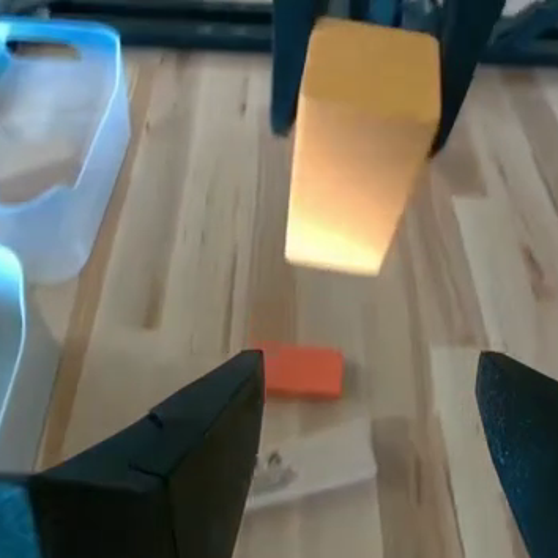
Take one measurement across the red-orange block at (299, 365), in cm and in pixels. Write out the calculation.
True size ≈ 3.1 cm
Edges: (297, 397), (302, 345)
Size in the image = √((302 - 297)² + (397 - 345)²) = 52 px
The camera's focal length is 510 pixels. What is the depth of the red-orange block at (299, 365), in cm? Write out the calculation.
Distance = focal length × true size / size in the image = 510 × 3.1 / 52 = 30.4 cm
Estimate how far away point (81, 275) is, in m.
0.352
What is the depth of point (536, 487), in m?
0.082
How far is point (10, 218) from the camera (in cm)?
28.5
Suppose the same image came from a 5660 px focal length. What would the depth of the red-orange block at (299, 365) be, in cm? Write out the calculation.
Distance = focal length × true size / size in the image = 5660 × 3.1 / 52 = 337.4 cm
